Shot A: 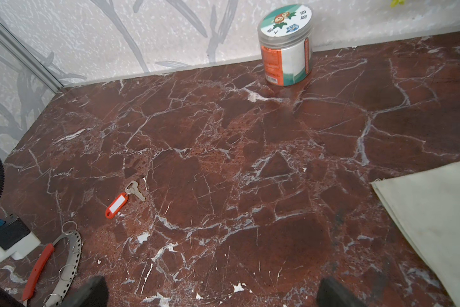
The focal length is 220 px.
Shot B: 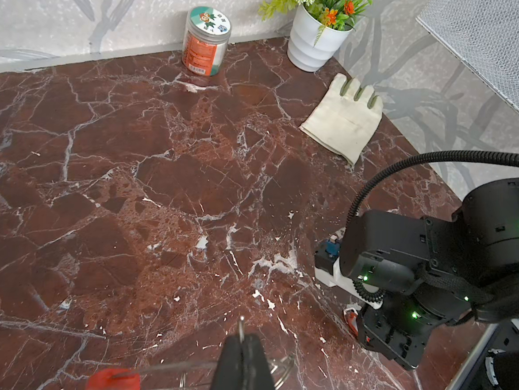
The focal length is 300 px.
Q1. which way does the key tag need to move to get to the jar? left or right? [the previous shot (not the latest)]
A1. right

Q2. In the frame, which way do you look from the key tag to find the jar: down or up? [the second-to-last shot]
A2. up

